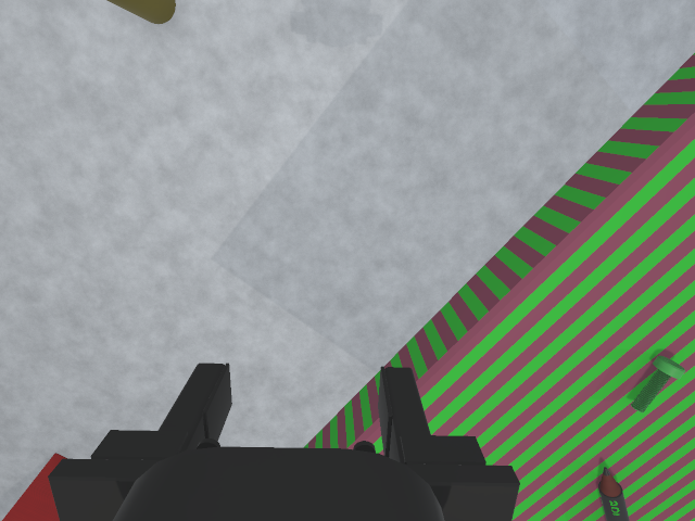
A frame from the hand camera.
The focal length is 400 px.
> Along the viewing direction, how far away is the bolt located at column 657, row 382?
15.7 cm
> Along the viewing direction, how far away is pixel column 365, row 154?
105.4 cm
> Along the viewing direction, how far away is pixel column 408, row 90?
100.5 cm
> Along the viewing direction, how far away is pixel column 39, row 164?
102.0 cm
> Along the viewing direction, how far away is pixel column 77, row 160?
102.2 cm
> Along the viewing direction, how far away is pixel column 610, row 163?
14.7 cm
